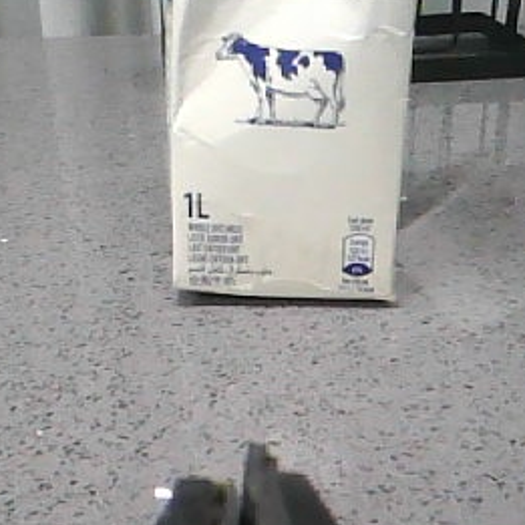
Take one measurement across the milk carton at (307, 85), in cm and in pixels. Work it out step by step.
Actual size ≈ 7.2 cm
Endpoints: (166, 81), (408, 88)
Apparent size = √((408 − 166)² + (88 − 81)²) = 242 px
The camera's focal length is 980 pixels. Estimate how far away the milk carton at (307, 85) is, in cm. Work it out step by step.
Depth = focal length × actual size / apparent size = 980 × 7.2 / 242 = 29.2 cm
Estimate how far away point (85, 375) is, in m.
0.293
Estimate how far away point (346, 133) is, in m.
0.298
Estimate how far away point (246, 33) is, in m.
0.289
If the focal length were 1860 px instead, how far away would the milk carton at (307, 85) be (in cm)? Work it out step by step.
Depth = focal length × actual size / apparent size = 1860 × 7.2 / 242 = 55.3 cm
